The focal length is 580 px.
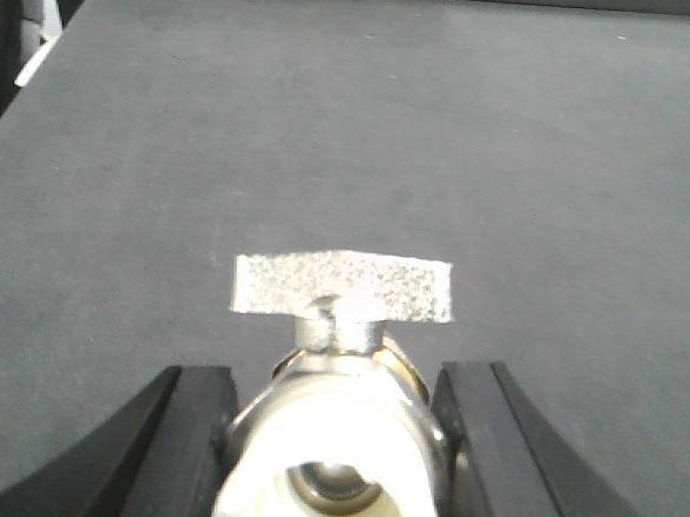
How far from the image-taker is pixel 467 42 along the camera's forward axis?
0.833 meters

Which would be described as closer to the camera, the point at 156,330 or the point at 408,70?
the point at 156,330

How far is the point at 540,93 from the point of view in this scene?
74.4cm

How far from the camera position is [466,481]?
0.294 ft

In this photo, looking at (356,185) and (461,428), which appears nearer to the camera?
(461,428)

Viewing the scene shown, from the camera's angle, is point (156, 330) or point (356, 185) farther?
point (356, 185)

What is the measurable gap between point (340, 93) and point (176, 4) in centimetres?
34.2

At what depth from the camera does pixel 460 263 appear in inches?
19.85

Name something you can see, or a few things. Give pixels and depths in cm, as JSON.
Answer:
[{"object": "valve", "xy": [342, 294], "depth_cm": 12.1}, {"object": "belt", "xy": [457, 121], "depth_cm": 67.7}]

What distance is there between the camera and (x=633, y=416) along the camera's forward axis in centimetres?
40.7

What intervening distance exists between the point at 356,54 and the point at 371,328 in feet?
2.373

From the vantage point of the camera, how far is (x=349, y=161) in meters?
0.600

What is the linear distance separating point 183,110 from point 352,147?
0.642ft

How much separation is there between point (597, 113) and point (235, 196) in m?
0.464

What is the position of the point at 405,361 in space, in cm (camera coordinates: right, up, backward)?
(1.3, -2.2, -12.4)

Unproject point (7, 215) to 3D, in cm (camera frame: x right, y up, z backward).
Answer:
(-28.9, 3.7, -49.0)

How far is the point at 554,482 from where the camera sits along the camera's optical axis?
82mm

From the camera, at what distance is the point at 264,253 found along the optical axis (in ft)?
1.589
